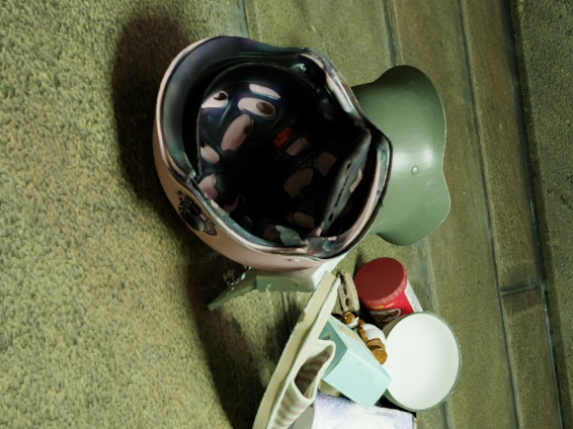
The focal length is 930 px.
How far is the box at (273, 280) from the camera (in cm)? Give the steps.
Edges: (207, 307), (341, 258)
Real span ≈ 16.4 cm
Span in the image = √((341 - 207)² + (307 - 258)²) = 143 px
Distance from the camera = focal length × real span / span in the image = 930 × 16.4 / 143 = 106.7 cm
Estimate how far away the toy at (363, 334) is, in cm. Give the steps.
Edges: (343, 312), (387, 358)
Real span ≈ 8.9 cm
Span in the image = √((387 - 343)² + (358 - 312)²) = 64 px
Distance from the camera = focal length × real span / span in the image = 930 × 8.9 / 64 = 129.3 cm
